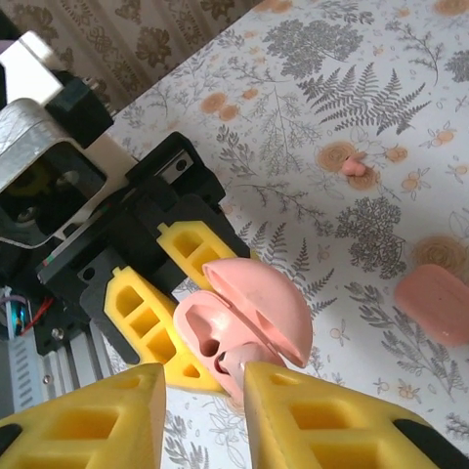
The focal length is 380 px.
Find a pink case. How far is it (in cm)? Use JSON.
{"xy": [257, 307], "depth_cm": 11.8}
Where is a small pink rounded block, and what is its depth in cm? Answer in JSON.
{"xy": [449, 312], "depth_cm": 26.8}
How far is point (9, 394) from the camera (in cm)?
44.2
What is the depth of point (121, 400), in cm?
7.1
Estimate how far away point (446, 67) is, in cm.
39.7
